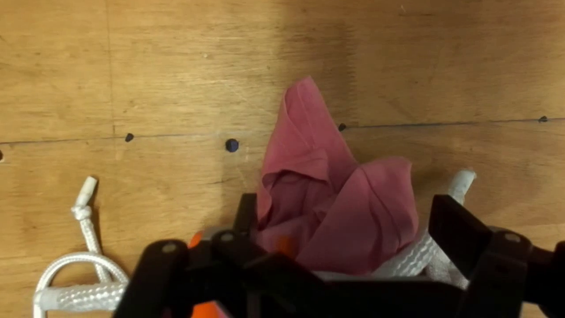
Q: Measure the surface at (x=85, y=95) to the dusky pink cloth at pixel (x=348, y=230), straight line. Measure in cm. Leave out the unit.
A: 19.4
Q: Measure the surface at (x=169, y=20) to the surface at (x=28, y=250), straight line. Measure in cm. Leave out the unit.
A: 18.4
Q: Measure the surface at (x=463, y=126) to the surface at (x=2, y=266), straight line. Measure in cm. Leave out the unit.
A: 33.1
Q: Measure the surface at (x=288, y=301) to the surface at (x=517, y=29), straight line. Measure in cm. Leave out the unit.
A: 25.5
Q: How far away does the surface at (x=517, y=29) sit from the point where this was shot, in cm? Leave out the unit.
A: 22.9
